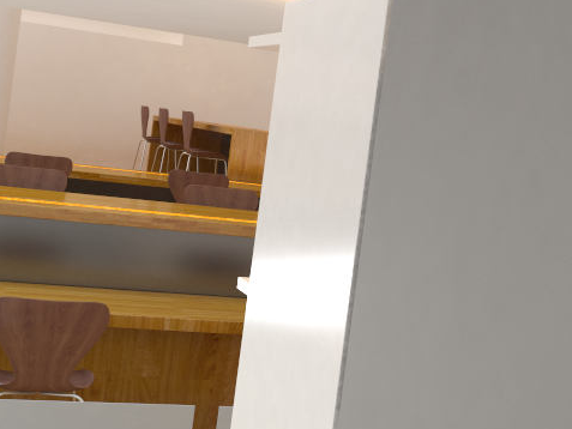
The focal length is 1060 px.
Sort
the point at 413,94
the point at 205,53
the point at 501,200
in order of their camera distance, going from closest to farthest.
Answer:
the point at 501,200 → the point at 413,94 → the point at 205,53

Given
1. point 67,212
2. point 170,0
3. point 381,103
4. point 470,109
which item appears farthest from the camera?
point 67,212

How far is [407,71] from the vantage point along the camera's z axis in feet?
3.19

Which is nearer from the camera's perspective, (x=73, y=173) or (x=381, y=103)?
(x=381, y=103)

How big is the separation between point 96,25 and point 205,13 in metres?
9.56

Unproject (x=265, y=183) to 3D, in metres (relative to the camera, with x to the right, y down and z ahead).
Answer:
(-0.03, -0.04, 1.37)

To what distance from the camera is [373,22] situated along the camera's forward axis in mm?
1068

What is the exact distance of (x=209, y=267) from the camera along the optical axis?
4.57 m

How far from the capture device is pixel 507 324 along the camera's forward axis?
766 mm

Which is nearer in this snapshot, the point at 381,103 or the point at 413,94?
the point at 413,94

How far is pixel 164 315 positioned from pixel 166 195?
3.68 meters

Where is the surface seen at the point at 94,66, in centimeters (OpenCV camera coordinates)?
(-198, -153, 1102)

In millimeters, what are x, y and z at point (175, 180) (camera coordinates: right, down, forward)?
(-681, -214, 6618)

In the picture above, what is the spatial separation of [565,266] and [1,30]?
28.6ft

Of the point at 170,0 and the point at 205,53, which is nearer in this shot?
the point at 170,0

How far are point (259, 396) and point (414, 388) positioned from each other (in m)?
0.43

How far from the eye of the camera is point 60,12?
2371 mm

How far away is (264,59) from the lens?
37.9 feet

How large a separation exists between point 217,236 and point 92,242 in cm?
52

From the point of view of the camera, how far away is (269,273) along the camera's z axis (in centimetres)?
131

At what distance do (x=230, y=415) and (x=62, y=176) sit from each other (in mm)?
2829

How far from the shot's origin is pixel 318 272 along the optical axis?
3.78 feet

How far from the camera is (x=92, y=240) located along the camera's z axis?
4.41 metres
